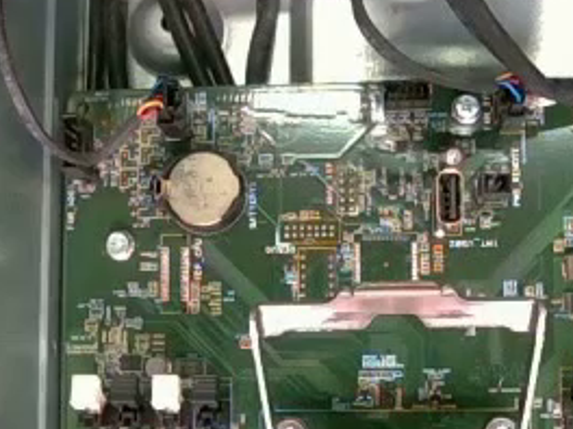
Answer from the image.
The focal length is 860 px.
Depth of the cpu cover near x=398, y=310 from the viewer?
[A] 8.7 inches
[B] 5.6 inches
[A] 8.7 inches
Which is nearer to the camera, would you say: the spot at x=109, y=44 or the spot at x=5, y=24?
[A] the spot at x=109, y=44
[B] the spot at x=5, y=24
[B] the spot at x=5, y=24
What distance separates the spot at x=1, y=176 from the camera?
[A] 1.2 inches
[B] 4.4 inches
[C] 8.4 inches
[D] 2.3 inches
[C] 8.4 inches
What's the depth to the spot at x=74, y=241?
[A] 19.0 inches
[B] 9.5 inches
[B] 9.5 inches
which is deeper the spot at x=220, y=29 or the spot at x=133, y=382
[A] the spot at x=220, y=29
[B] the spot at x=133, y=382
[A] the spot at x=220, y=29
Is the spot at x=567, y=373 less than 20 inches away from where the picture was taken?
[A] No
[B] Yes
[B] Yes
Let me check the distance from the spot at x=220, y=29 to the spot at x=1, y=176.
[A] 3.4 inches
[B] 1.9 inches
[A] 3.4 inches
